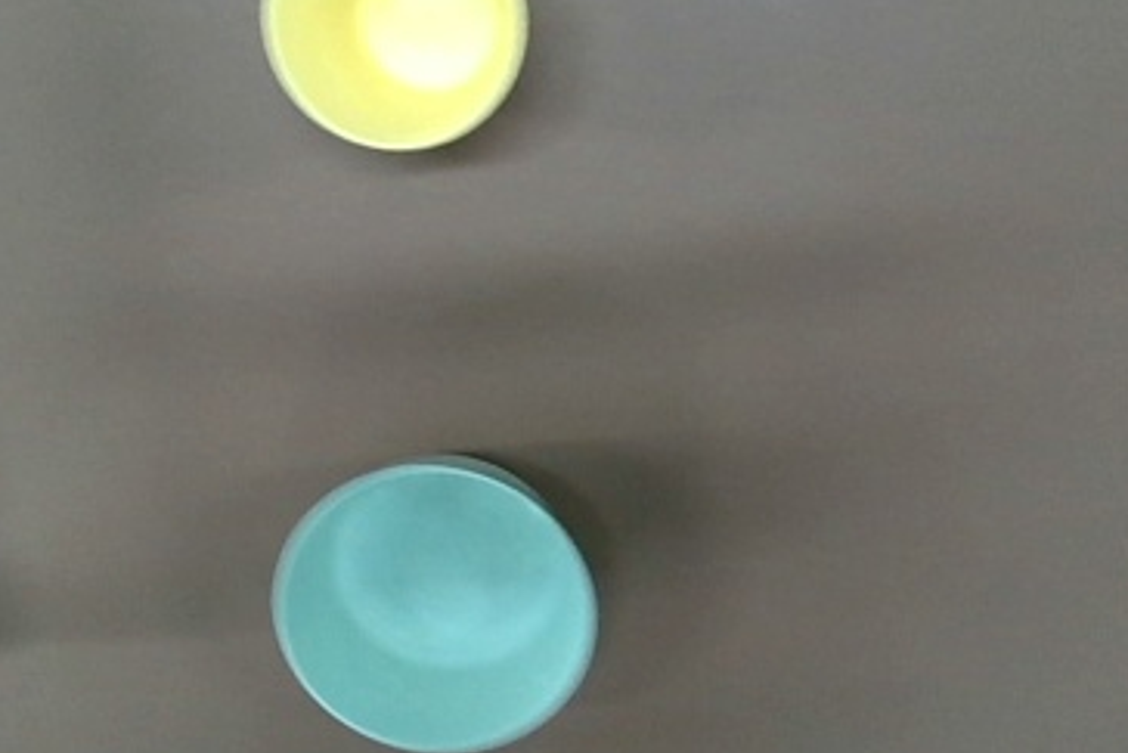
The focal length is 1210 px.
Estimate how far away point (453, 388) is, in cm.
46.7
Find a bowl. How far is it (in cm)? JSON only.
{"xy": [435, 602], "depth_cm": 47.8}
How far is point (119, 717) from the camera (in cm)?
50.6
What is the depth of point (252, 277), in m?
0.46
